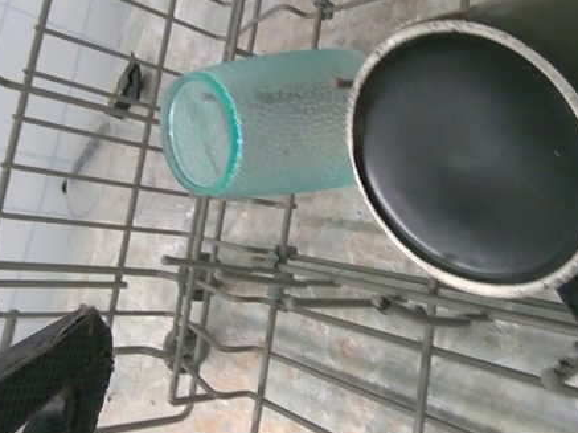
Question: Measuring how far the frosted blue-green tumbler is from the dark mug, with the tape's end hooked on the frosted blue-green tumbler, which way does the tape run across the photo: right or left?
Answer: right

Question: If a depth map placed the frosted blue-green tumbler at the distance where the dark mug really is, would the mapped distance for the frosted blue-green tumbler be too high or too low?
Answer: too low

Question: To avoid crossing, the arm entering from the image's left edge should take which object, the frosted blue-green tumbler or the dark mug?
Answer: the frosted blue-green tumbler

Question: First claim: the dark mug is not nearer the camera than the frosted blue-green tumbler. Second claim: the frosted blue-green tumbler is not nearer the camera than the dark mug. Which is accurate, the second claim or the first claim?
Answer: the second claim

